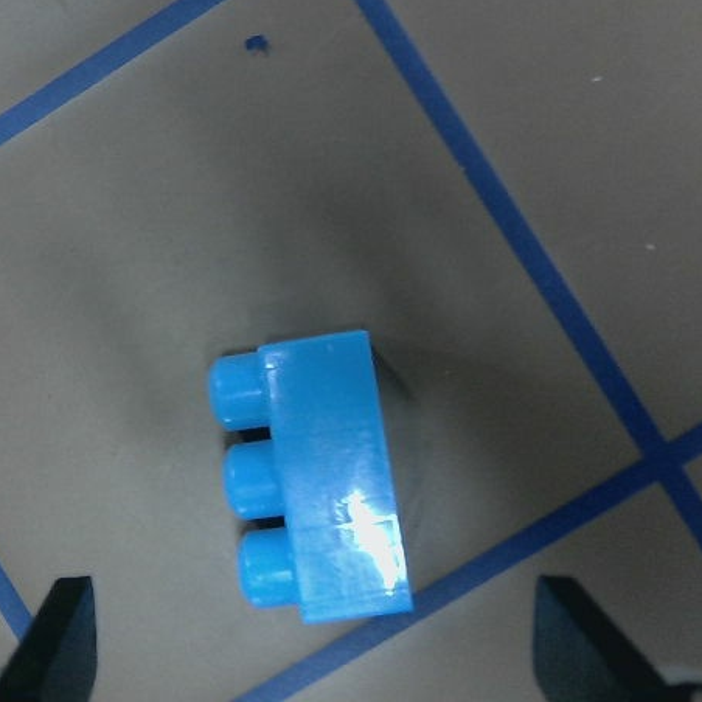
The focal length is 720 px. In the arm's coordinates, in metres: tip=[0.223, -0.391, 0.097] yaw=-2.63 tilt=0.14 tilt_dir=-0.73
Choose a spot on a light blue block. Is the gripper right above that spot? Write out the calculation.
Light blue block: pixel (323, 485)
Going straight down, the gripper lands at: (314, 517)
Gap right in the picture ≈ 0.003 m
Gap up in the picture ≈ 0.011 m
Picture right, in the arm's axes = (cos(yaw), sin(yaw)) = (cos(-2.63), sin(-2.63)) = (-0.872, -0.490)
Picture up, in the arm's axes = (-sin(yaw), cos(yaw)) = (0.490, -0.872)
Move = gap right * picture right + gap up * picture up = 0.003 * (-0.872, -0.490) + 0.011 * (0.490, -0.872) = (0.003, -0.011) m
Goal = tip + move = (0.223, -0.391) + (0.003, -0.011) = (0.226, -0.402) m
Distance to move = sqrt(0.003^2 + (-0.011)^2) = 0.011 m
Lined up (within 0.02 m)? 0.011 < 0.02, so yes
